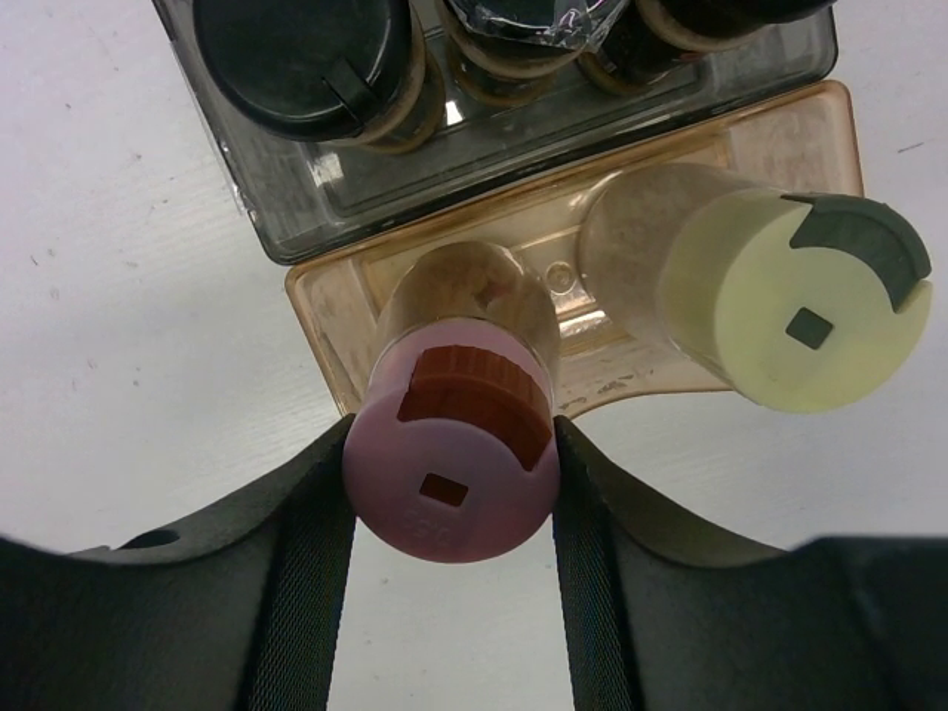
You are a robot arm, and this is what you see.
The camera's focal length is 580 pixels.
Out of the pink-capped jar @ 449,459 and the tan tray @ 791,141, the TCP is closer to the pink-capped jar.
The side-to-side move that centers the gripper on the yellow cap is 3 inches to the right.
The gap from the gripper tips to the black-capped jar @ 341,73 is around 4 inches.
